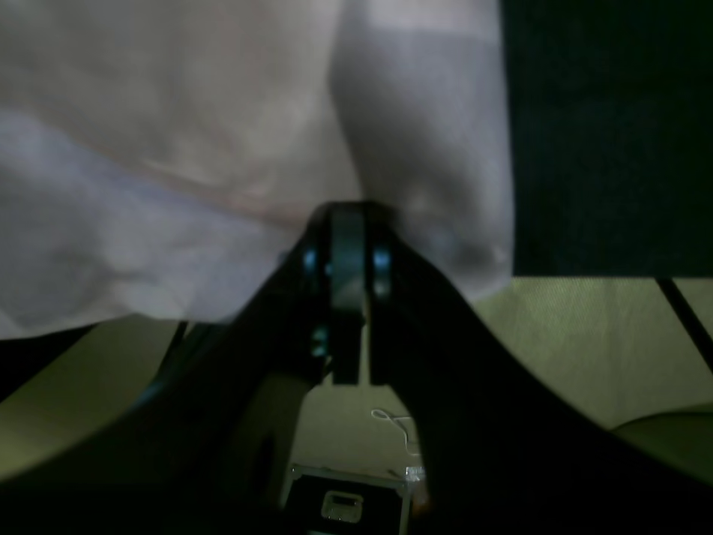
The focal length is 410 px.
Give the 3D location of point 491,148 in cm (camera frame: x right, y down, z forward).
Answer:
(3.4, -3.0, 10.4)

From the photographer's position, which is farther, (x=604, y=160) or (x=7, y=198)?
(x=7, y=198)

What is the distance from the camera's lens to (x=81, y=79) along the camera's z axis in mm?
114

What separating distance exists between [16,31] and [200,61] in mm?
54

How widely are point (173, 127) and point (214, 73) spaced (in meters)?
0.021

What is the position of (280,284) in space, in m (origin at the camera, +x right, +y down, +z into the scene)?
(-0.016, 0.003, 0.085)

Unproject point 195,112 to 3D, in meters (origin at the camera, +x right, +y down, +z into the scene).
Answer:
(-0.044, -0.042, 0.112)

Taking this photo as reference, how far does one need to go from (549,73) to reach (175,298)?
14.0 centimetres

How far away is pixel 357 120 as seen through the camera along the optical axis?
0.105 metres

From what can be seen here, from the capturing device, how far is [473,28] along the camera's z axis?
90 millimetres

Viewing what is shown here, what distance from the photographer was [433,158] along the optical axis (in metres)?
0.106

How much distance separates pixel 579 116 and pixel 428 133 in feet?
0.118

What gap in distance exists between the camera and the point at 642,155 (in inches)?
3.95

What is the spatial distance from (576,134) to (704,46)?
28 millimetres

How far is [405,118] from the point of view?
10.1 cm

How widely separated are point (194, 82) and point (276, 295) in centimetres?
6.5

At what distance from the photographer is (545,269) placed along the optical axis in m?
0.122

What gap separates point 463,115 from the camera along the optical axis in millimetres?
100

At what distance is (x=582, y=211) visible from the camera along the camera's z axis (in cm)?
11.1
